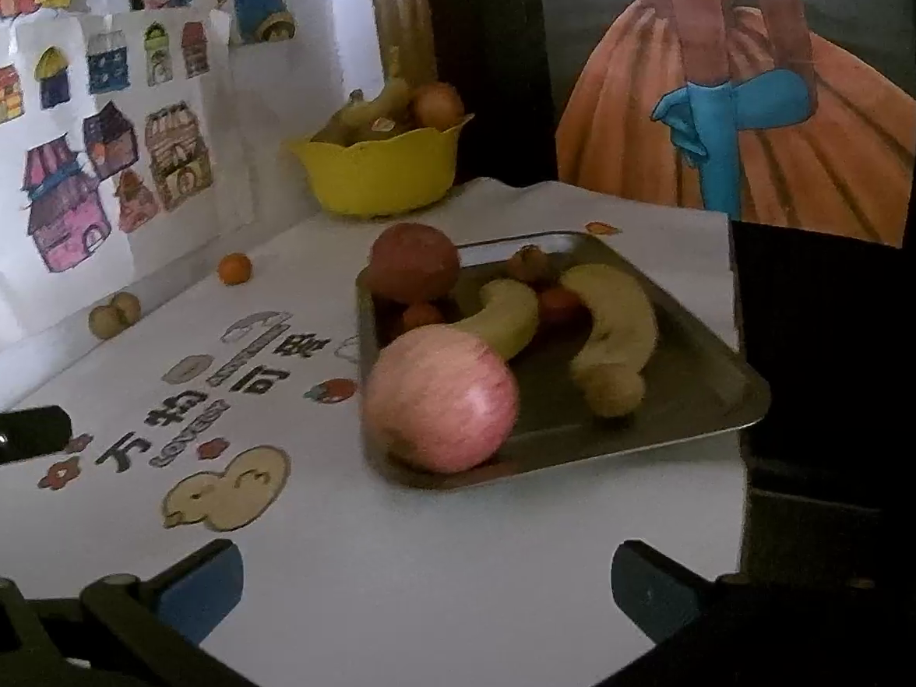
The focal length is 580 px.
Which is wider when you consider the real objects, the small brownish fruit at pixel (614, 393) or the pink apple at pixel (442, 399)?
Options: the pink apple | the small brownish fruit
the pink apple

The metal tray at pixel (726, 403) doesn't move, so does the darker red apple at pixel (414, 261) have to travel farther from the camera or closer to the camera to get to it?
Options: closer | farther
closer

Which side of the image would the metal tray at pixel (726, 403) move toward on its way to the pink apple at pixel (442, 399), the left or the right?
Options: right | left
left

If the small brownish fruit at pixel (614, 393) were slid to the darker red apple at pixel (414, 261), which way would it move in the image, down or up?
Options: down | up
up

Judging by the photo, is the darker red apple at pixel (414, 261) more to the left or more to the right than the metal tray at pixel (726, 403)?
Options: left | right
left

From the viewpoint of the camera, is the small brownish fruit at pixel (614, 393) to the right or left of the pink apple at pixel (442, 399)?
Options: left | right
right

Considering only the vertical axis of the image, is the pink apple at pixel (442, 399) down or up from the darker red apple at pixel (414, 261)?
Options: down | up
down

